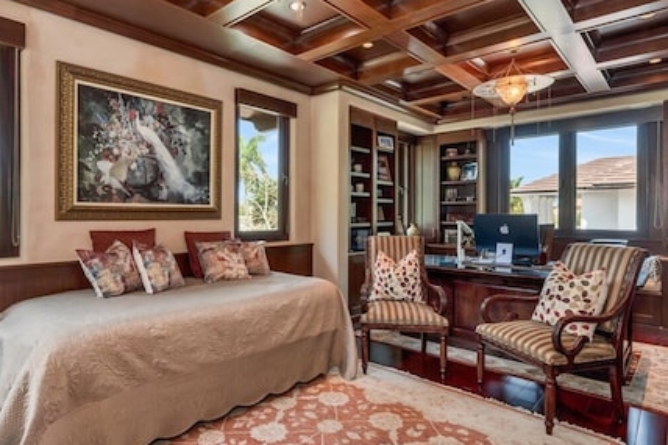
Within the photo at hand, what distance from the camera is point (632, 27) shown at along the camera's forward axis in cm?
412

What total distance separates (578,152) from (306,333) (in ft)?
15.5

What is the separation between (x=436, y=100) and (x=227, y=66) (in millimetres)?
2960

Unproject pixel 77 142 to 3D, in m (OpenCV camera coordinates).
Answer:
(-1.93, -0.59, 3.05)

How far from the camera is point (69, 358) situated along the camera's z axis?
195 cm

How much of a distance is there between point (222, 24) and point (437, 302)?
2.94 meters

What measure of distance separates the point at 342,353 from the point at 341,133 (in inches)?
103

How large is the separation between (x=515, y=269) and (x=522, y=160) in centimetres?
300

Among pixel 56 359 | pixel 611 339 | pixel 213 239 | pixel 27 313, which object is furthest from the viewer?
pixel 213 239

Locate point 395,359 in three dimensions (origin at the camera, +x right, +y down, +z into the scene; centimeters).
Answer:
(53, 122, 390)

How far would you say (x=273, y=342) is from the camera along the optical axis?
9.58 ft

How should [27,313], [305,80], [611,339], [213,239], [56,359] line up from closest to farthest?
1. [56,359]
2. [27,313]
3. [611,339]
4. [213,239]
5. [305,80]

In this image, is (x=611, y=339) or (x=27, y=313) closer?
(x=27, y=313)

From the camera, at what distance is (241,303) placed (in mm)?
2785

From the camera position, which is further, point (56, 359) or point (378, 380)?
point (378, 380)

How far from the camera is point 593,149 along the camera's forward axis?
19.3 feet

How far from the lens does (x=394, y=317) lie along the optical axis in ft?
11.5

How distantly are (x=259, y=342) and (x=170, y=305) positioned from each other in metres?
0.64

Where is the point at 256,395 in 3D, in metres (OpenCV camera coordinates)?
(-0.53, 1.17, 2.88)

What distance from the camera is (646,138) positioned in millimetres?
5545

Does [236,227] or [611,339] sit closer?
[611,339]

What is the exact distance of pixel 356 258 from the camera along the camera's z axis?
533 centimetres

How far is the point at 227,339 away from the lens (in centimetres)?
263
